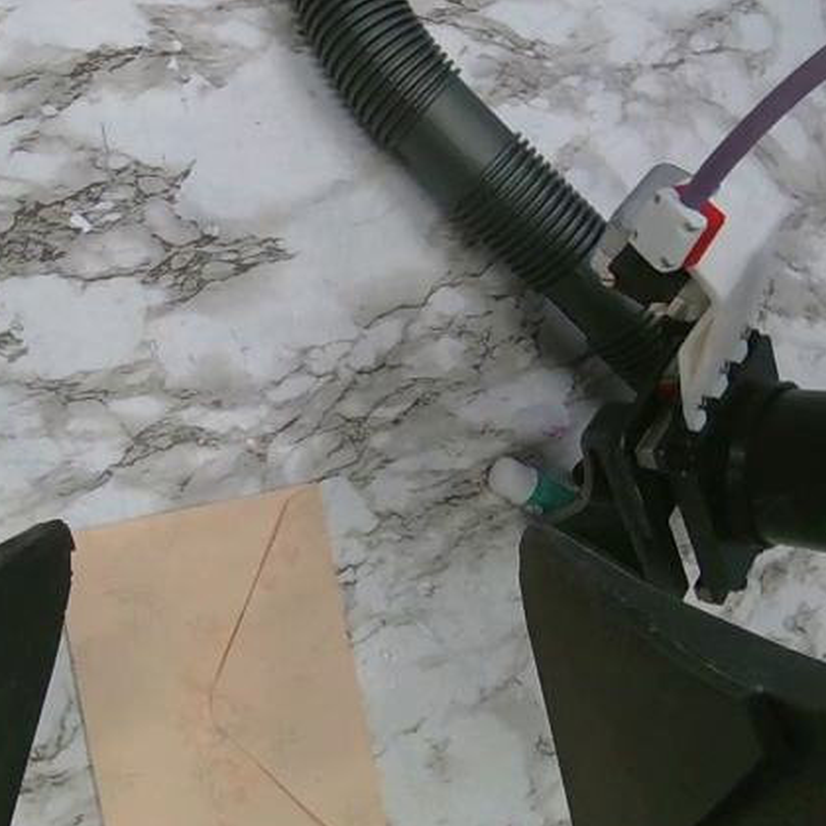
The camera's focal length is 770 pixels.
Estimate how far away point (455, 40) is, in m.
0.403
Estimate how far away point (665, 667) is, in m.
0.085
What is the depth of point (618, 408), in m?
0.275
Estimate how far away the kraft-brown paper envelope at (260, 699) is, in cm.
31.5
